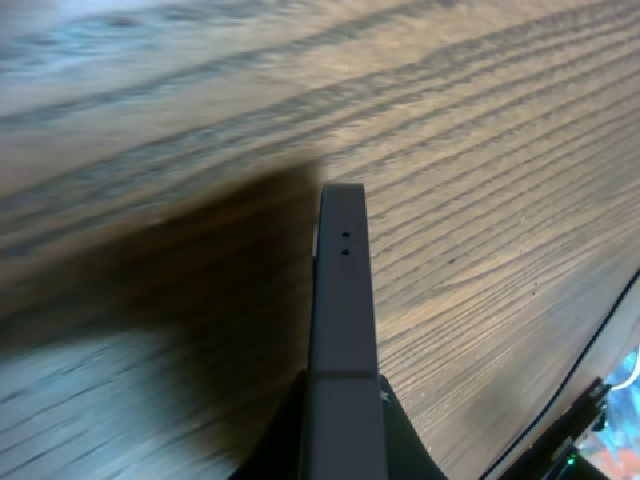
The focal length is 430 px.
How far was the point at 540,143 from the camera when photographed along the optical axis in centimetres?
14.4

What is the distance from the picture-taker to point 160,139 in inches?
2.73

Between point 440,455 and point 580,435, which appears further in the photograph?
point 580,435

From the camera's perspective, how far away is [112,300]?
78 mm

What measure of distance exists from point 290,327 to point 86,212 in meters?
0.06

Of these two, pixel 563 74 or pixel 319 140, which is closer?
pixel 319 140

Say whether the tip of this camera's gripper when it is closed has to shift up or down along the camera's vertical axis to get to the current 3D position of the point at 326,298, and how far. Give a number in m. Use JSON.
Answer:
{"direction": "up", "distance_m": 0.024}

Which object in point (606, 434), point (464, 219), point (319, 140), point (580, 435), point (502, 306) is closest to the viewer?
point (319, 140)

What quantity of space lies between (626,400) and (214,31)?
124.0 cm

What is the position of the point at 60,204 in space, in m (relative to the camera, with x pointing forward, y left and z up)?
(0.066, 0.038, 0.005)

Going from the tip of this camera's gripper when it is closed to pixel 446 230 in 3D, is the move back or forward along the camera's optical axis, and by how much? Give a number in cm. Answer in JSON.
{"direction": "forward", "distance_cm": 3.9}

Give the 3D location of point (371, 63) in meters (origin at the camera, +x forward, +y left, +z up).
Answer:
(0.086, -0.010, 0.035)

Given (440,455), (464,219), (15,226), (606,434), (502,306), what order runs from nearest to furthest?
(15,226), (464,219), (502,306), (440,455), (606,434)

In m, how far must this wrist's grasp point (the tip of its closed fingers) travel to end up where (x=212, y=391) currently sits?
0.03

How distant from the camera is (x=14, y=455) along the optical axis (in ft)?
0.27

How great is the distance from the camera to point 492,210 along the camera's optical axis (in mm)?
146

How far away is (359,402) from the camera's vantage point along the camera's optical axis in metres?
0.06

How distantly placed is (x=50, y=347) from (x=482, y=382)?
0.22m

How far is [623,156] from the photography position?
20.1 cm

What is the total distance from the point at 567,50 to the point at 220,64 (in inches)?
4.37

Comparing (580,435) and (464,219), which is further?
(580,435)

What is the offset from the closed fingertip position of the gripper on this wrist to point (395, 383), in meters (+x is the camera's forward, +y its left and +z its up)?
(0.072, -0.024, -0.022)

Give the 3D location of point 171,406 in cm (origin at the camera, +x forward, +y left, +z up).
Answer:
(10.0, 3.3, -3.7)

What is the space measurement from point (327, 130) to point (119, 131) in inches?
1.52

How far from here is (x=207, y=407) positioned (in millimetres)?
107

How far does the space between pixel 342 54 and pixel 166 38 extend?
0.106 ft

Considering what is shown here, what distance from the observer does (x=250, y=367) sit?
10.9cm
